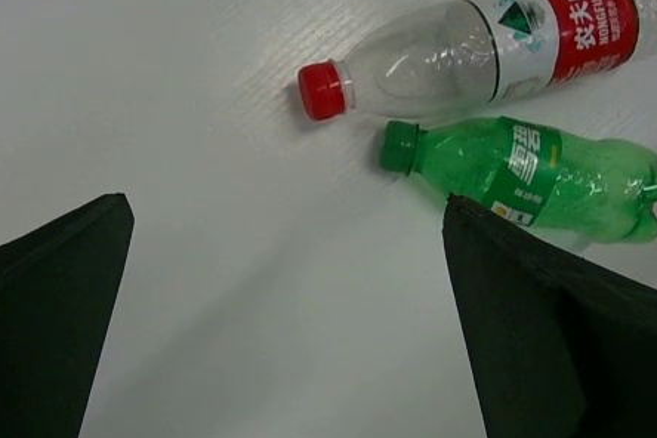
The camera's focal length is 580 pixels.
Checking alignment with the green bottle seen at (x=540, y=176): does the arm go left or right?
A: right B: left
A
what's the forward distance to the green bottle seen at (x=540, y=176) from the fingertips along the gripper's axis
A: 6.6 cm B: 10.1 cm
B
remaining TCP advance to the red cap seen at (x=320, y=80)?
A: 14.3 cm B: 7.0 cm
A
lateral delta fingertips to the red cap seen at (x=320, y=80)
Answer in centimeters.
Right 1.5 cm
